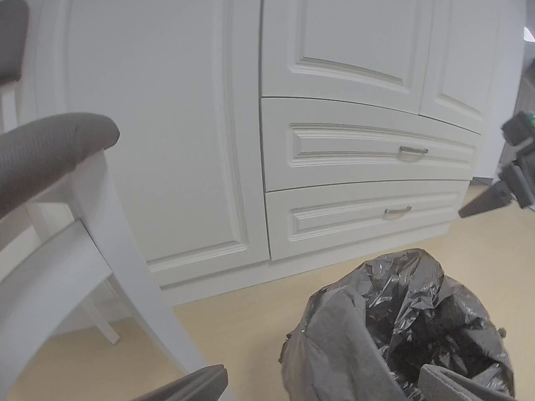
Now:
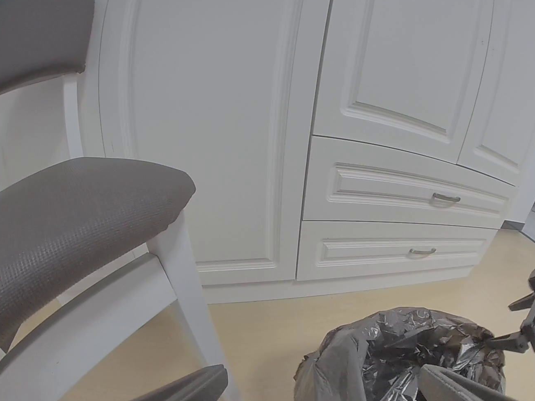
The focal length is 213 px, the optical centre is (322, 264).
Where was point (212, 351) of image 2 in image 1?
[178, 341]
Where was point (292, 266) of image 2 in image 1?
[264, 245]
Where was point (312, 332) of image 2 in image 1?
[298, 312]
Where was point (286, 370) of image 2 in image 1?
[271, 356]
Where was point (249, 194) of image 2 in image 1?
[203, 172]
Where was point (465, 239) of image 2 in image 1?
[439, 193]
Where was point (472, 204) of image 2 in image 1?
[441, 155]
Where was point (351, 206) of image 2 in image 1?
[315, 170]
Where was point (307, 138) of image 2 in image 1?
[256, 101]
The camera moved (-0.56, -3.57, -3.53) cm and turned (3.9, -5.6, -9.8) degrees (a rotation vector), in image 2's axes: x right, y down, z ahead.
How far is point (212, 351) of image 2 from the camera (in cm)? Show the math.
Same point in image 1: (178, 341)
Lens distortion: too large to triangulate
Depth: about 21.1 cm
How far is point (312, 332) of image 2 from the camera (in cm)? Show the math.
Same point in image 1: (298, 312)
Lens distortion: small
Corrected for the turn = (298, 312) rotated by (-3.9, 5.6, 9.8) degrees = (309, 324)
Parallax in y = 324 - 332 = -8 px, too small to triangulate
Depth: about 55.1 cm
